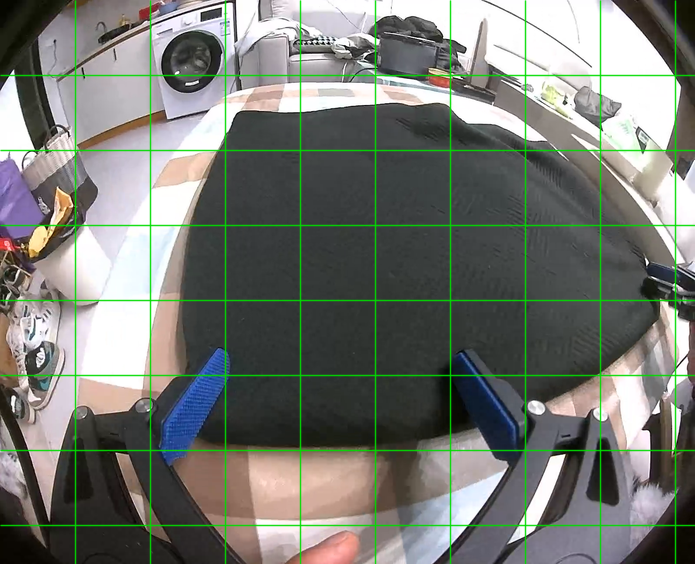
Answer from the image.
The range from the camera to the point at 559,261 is 176 mm.
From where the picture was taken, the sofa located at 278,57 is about 1508 mm away.
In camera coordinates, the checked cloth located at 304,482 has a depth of 100 mm.
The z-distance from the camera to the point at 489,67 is 2158 mm.
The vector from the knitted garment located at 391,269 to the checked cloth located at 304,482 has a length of 133 mm.
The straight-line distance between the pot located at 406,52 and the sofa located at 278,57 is 1072 mm.
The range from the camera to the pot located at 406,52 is 996 mm.
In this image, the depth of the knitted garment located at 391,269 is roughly 167 mm.
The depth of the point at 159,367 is 135 mm.
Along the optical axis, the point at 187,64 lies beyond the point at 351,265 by 1382 mm.
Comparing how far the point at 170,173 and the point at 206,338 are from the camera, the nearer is the point at 206,338.
